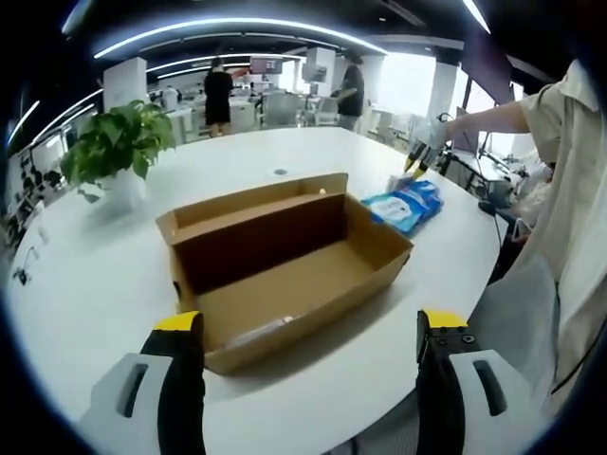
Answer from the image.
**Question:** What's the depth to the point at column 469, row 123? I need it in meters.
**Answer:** The point at column 469, row 123 appears at a camera distance of 0.353 m.

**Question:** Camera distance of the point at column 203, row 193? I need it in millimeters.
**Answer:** The estimated depth of the point at column 203, row 193 from the camera is 470 mm.

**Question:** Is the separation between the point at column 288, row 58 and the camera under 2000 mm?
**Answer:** No.

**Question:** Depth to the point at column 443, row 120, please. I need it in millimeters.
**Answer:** The point at column 443, row 120 appears at a camera distance of 366 mm.

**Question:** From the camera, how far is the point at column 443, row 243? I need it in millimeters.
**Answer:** The depth of the point at column 443, row 243 is 397 mm.

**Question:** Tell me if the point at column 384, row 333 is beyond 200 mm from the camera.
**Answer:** Yes.

